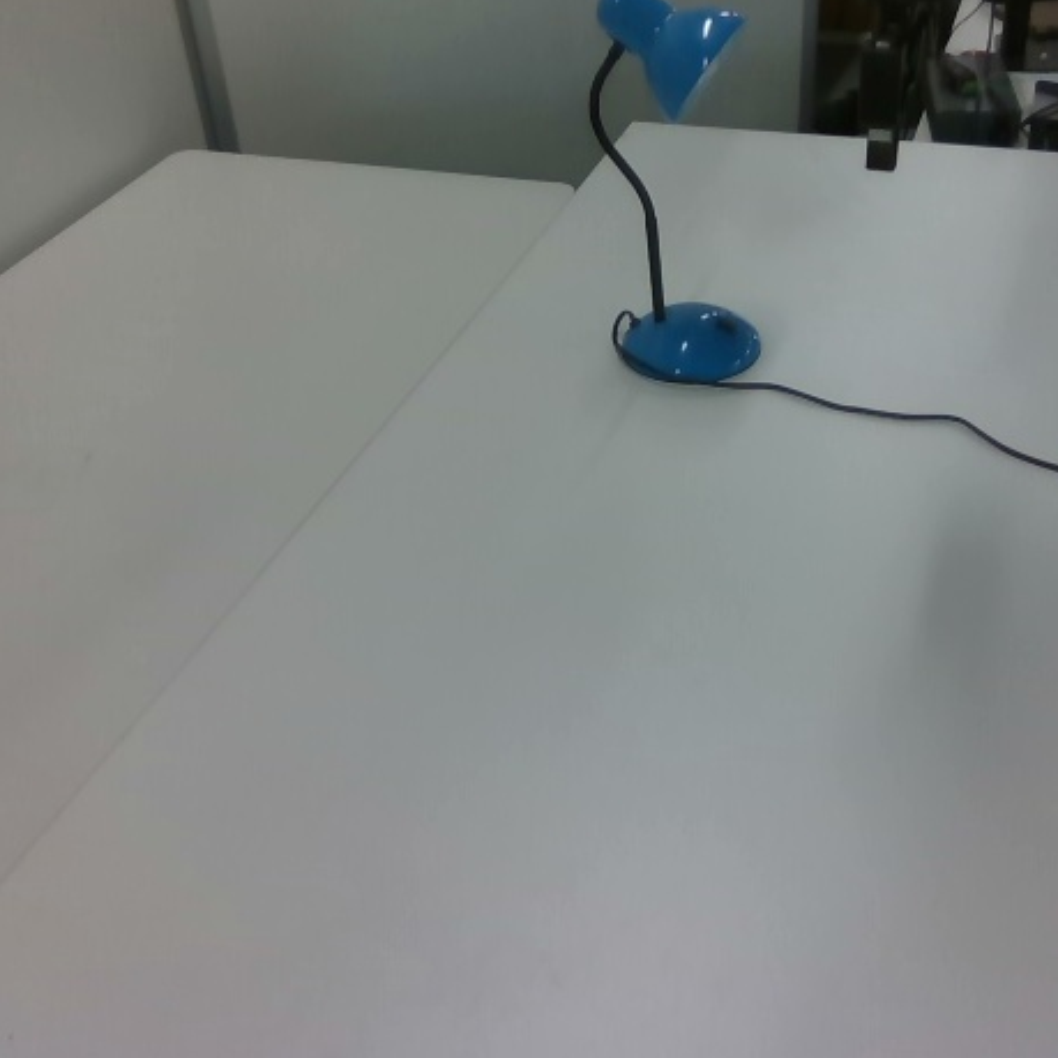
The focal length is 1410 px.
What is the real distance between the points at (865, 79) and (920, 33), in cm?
5.9
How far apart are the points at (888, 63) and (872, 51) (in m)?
0.014
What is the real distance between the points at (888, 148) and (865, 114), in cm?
4.1
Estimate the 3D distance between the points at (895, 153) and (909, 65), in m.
0.061
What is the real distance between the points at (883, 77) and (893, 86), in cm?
0.9
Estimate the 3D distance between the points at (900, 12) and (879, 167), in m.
0.110
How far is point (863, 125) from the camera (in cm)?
98.7
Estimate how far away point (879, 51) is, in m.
0.951
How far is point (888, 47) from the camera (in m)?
0.956
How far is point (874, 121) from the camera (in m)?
0.983
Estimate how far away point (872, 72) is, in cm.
95.7
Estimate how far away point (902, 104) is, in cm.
99.1
